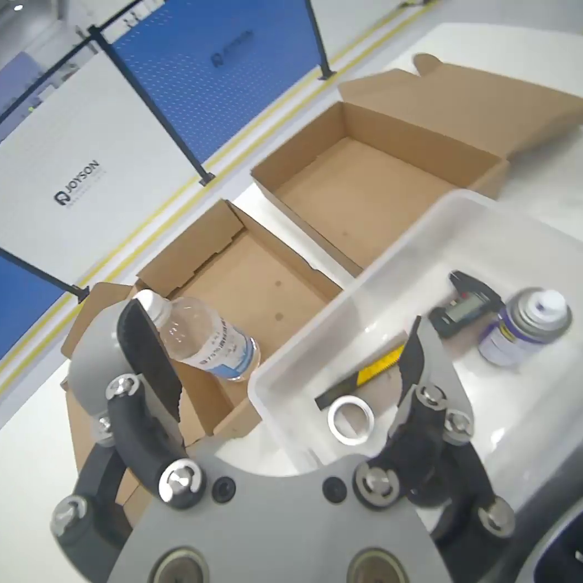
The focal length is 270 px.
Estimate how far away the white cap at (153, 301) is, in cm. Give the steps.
Actual size ≈ 3.4 cm
Opposite edges: (145, 290), (167, 320)
Size in pixels = √((167 - 145)² + (320 - 290)²) = 37 px
Distance from the camera = focal length × actual size / size in pixels = 270 × 3.4 / 37 = 24.8 cm
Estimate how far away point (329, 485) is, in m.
0.062
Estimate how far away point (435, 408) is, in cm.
7.9
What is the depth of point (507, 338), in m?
0.204
